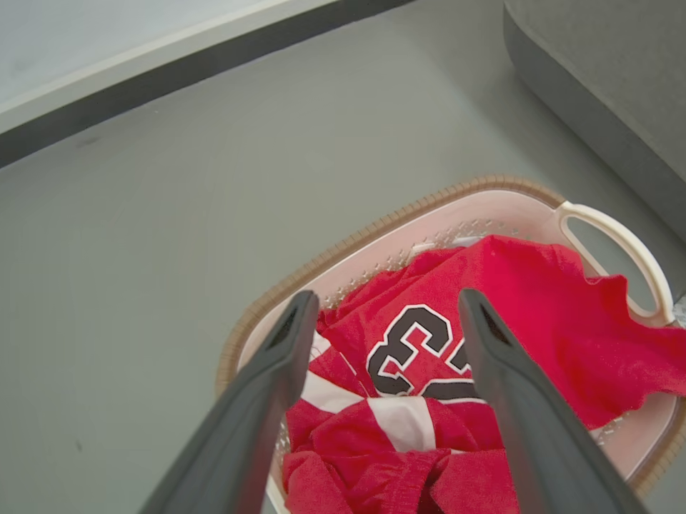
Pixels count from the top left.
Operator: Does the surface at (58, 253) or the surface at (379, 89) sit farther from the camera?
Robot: the surface at (379, 89)
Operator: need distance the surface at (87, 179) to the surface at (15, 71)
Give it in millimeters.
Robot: approximately 134 millimetres
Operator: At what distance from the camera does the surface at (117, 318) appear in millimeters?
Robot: approximately 399 millimetres
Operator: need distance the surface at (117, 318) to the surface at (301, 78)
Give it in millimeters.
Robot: approximately 395 millimetres
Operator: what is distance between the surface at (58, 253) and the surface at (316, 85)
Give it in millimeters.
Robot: approximately 392 millimetres
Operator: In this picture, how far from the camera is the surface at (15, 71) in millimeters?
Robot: approximately 418 millimetres
